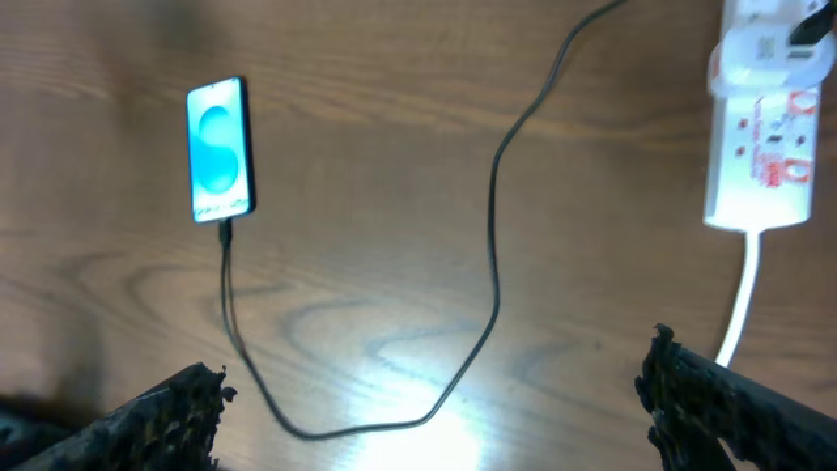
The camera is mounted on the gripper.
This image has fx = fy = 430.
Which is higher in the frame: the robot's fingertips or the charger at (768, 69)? the charger at (768, 69)
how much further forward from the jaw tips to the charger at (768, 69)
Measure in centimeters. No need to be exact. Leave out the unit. 25
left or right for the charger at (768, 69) right
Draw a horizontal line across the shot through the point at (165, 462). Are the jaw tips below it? no
